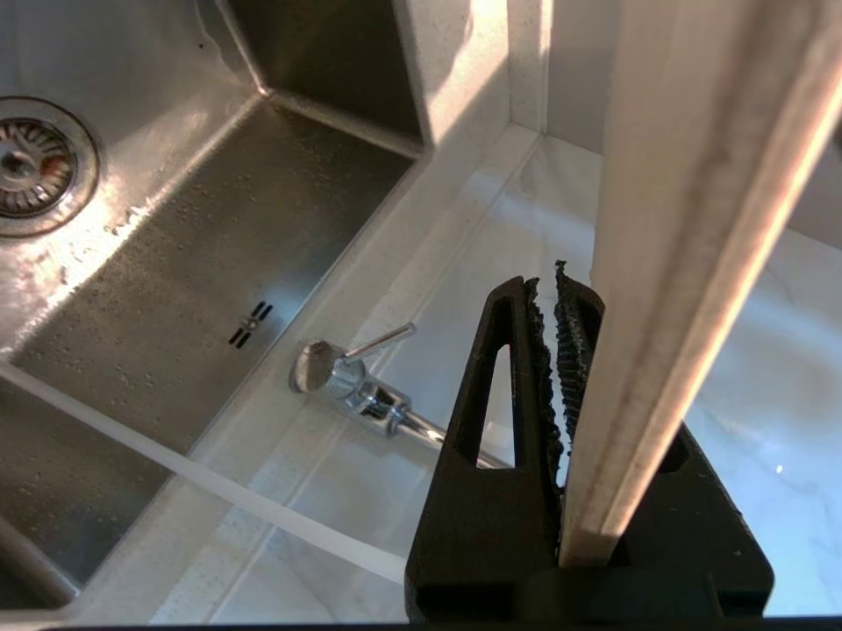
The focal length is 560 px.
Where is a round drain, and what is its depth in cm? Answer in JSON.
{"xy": [14, 150], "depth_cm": 44.4}
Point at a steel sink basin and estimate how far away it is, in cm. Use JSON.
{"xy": [135, 303], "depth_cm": 52.8}
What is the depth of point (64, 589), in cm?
41.9
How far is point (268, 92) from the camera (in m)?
0.627
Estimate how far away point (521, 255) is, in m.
0.665
